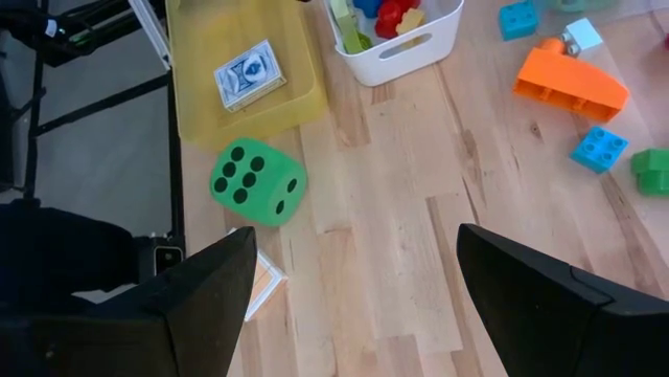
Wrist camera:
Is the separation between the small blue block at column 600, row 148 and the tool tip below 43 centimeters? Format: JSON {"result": true}
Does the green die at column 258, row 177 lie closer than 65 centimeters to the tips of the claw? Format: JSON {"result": true}
